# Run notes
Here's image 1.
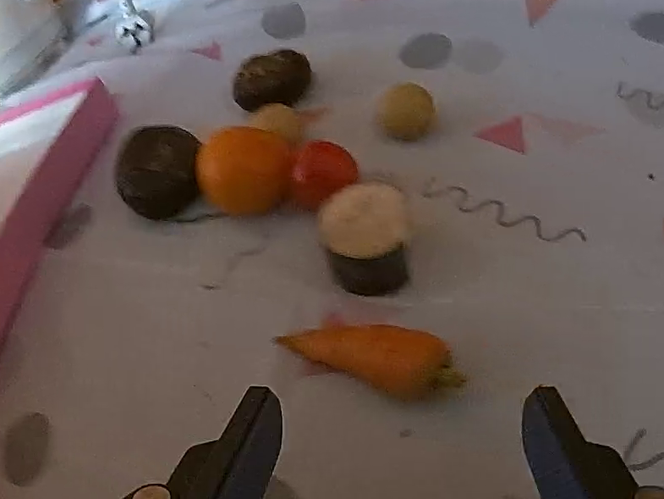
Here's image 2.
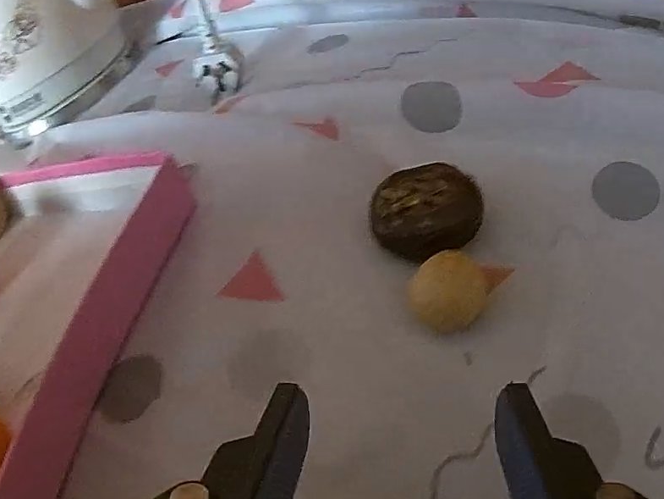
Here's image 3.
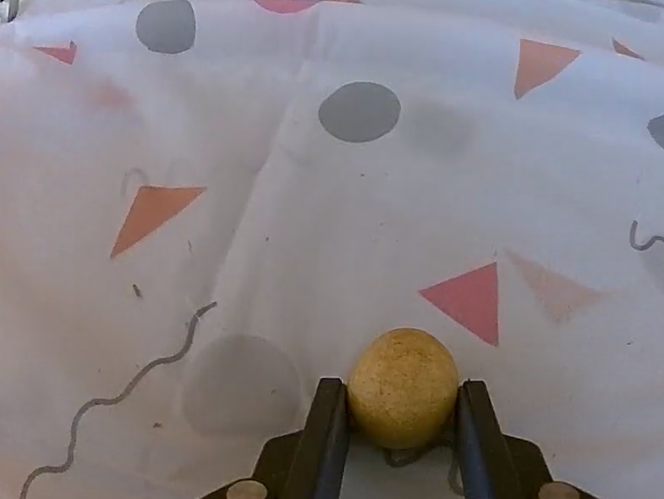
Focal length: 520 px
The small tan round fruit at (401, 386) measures 24 mm across.
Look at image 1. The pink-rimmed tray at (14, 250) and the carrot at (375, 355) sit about 183 mm from each other.
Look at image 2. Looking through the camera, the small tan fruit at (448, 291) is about 168 mm away.
